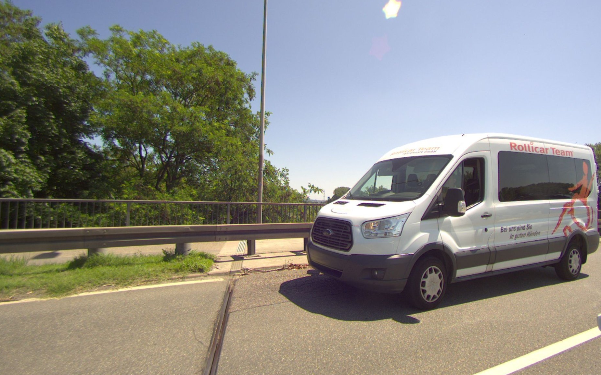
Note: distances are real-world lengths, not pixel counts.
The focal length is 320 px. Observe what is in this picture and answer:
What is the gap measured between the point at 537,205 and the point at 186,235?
590 centimetres

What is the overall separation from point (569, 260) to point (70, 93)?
14193 mm

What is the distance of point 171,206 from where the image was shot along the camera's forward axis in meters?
9.03

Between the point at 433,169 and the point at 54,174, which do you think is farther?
the point at 54,174

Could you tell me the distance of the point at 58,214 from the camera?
8896 mm

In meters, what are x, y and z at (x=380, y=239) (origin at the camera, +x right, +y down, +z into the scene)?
(1.05, 0.65, 4.20)

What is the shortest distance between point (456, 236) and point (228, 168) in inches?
275

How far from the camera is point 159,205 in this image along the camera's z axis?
841 centimetres

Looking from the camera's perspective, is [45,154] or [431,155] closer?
[431,155]

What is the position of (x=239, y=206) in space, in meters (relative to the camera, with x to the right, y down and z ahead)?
(-2.39, 0.72, 12.53)

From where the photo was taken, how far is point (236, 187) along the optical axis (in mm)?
9721

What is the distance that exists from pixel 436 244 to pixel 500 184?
5.23 ft

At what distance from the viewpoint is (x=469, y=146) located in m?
4.88

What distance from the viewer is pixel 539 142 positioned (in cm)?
542

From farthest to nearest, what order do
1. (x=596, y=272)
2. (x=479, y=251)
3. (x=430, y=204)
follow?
(x=596, y=272) > (x=479, y=251) > (x=430, y=204)

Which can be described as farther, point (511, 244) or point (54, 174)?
point (54, 174)

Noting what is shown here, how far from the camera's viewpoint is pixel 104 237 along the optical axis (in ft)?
16.4

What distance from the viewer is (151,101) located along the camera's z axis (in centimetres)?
999

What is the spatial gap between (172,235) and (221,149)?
5.85 meters

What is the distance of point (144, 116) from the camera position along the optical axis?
10.8 meters

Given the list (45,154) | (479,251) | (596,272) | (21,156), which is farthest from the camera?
(45,154)

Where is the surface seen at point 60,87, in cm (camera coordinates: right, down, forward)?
(-756, -304, 1013)

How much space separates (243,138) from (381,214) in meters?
9.79
